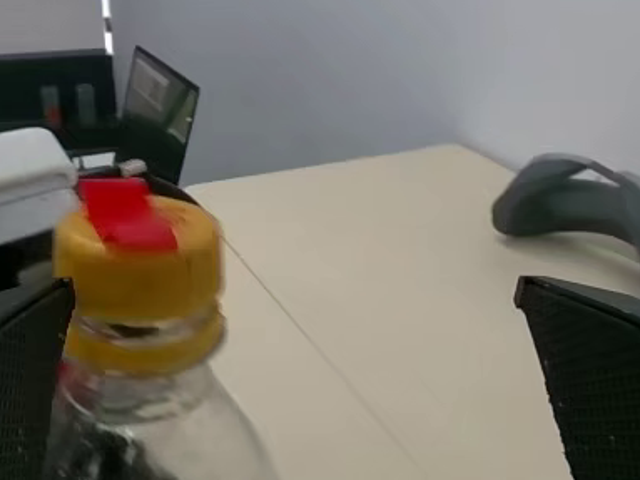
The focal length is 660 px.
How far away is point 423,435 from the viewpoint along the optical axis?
0.409 m

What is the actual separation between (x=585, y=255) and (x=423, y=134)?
1.136 feet

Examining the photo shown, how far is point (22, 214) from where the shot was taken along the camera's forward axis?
129 mm

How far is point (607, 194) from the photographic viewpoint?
1.927ft

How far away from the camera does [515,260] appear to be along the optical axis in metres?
0.602

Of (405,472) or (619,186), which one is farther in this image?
(619,186)

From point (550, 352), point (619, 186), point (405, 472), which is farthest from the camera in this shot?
point (619, 186)

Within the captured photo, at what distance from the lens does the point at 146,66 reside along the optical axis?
3.135 feet

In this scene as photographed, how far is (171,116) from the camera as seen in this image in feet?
2.923

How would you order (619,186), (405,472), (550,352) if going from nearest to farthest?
(550,352) < (405,472) < (619,186)

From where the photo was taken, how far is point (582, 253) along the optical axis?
61.3cm

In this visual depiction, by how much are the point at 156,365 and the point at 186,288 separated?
0.014m

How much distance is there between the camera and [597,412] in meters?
0.088

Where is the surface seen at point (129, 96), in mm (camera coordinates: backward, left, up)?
(-1000, 297, 225)

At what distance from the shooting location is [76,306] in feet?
0.327

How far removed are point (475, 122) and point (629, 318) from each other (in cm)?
77.6

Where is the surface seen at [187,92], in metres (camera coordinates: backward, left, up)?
(-0.851, 0.174, 0.194)

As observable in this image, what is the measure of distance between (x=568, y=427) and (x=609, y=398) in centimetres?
1.2

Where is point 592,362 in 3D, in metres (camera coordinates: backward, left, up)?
(-0.089, -0.034, -0.016)

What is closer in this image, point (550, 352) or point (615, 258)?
point (550, 352)
